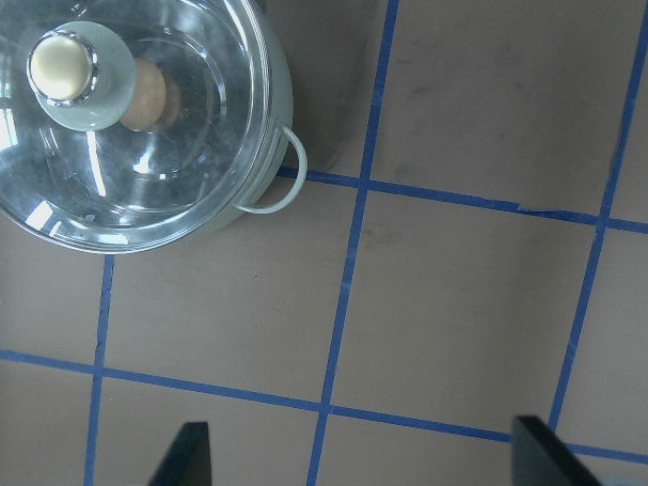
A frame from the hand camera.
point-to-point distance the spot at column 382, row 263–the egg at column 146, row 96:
10.4 inches
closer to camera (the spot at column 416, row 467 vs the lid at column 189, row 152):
the lid at column 189, row 152
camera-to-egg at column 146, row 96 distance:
15.4 inches
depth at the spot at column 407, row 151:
18.9 inches
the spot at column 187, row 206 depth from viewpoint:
16.3 inches
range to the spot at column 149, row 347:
20.4 inches
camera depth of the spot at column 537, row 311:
19.6 inches
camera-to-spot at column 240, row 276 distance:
19.8 inches
